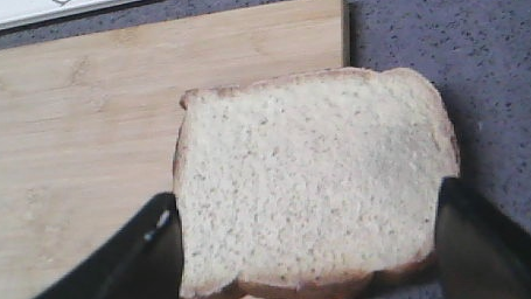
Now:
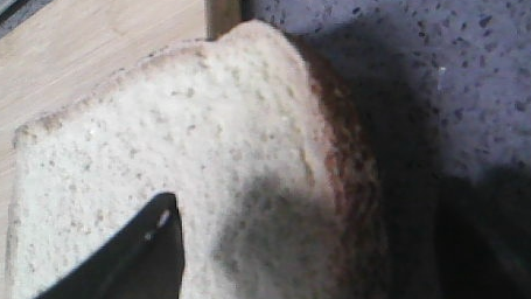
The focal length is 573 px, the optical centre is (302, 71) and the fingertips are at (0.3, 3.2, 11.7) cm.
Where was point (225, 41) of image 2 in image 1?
[387, 73]
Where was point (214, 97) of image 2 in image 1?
[375, 100]
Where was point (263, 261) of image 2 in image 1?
[407, 181]
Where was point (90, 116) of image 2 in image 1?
[268, 93]
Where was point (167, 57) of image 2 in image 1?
[341, 73]
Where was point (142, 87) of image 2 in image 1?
[318, 85]
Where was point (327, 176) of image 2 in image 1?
[451, 146]
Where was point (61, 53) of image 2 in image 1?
[197, 53]
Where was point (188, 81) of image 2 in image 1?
[355, 88]
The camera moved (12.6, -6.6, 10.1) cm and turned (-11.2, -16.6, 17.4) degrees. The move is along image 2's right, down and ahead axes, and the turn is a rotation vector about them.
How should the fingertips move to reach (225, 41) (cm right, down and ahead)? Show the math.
Match in image 1: (387, 73)
Lens distortion: small
Without the rotation = (387, 73) rotated by (11.2, 16.6, -17.4) degrees = (550, -101)
Parallax in x = 550 - 225 = 325 px
Pixels from centre = 550 - 302 = 248 px
Depth = (focal length * move right - pixels from centre * move ahead) / parallax = (573 * 12.6 - 248 * 10.1) / 325 = (7219.8 - 2504.8) / 325 = 4715 / 325 = 14.5 cm
Right of the camera = (x - centre x) * depth / focal length = (225 - 302) * 14.5 / 573 = -1.9 cm
Down from the camera = (y - centre y) * depth / focal length = (41 - 71) * 14.5 / 573 = -0.8 cm
From the fingertips = (right, down, depth) - fingertips = (-1.9, -0.8, 14.5) - (0.3, 3.2, 11.7) = (-2.2, -4.0, 2.8) cm
Between the fingers? no
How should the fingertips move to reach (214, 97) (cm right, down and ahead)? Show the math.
Match in image 1: (375, 100)
Lens distortion: small
Without the rotation = (375, 100) rotated by (11.2, 16.6, -17.4) degrees = (544, -67)
Parallax in x = 544 - 214 = 330 px
Pixels from centre = 544 - 302 = 242 px
Depth = (focal length * move right - pixels from centre * move ahead) / parallax = (573 * 12.6 - 242 * 10.1) / 330 = (7219.8 - 2444.2) / 330 = 4775.6 / 330 = 14.5 cm
Right of the camera = (x - centre x) * depth / focal length = (214 - 302) * 14.5 / 573 = -2.2 cm
Down from the camera = (y - centre y) * depth / focal length = (97 - 71) * 14.5 / 573 = 0.7 cm
From the fingertips = (right, down, depth) - fingertips = (-2.2, 0.7, 14.5) - (0.3, 3.2, 11.7) = (-2.5, -2.5, 2.8) cm
Between the fingers? no
